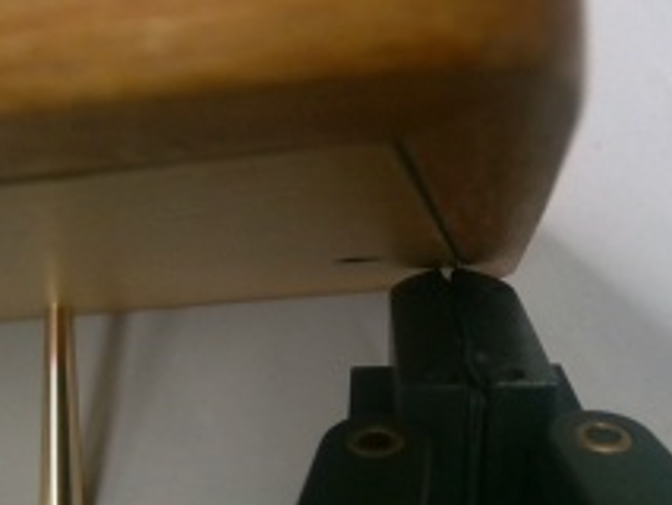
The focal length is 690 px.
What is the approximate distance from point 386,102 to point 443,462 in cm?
4.5

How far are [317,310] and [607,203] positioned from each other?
66mm

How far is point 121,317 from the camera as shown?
0.155 m

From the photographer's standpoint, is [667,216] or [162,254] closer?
[162,254]

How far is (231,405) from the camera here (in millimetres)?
140

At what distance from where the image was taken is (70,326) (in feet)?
0.508

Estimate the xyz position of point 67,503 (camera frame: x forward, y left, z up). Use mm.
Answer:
(136, 52, -49)

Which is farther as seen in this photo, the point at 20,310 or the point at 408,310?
the point at 20,310

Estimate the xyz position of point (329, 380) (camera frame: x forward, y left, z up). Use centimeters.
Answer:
(13.8, 0.1, -2.6)

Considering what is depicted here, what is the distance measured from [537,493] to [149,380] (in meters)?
0.097

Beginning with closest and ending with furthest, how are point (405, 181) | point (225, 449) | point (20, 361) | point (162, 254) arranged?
point (405, 181), point (162, 254), point (225, 449), point (20, 361)

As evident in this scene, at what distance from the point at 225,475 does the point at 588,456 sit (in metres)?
0.086

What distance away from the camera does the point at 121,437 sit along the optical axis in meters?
0.142

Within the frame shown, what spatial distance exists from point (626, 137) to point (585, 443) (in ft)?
0.347

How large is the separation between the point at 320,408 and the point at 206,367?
1.06 inches

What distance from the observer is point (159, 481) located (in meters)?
0.135

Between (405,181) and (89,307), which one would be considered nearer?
(405,181)

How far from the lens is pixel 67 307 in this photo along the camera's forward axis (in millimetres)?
144

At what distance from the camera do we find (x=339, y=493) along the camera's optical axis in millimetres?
61

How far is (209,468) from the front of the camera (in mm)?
134

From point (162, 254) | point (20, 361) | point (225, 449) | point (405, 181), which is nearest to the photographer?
point (405, 181)

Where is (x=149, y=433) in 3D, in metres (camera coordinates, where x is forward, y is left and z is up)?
(0.141, 0.037, -0.037)

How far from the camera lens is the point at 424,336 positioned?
84 mm
